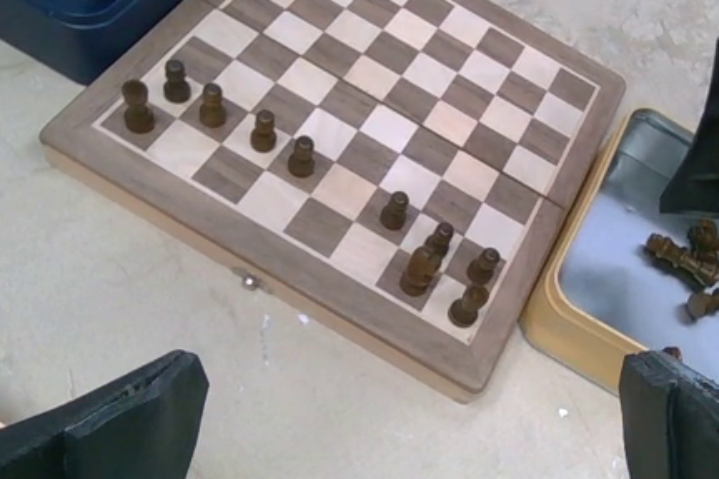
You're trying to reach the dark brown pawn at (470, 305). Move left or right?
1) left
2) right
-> 2
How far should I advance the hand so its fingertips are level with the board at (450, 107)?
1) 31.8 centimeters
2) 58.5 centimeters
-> 1
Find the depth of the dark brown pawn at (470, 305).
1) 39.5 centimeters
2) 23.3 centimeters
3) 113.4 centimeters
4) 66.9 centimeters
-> 1
